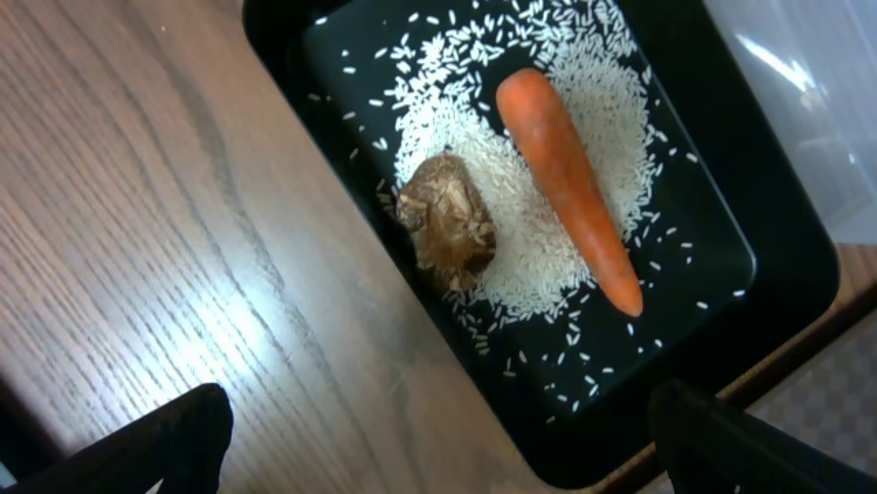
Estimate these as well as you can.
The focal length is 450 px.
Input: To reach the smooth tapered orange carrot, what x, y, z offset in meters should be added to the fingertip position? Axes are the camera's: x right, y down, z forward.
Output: 0.046, -0.093, 0.115
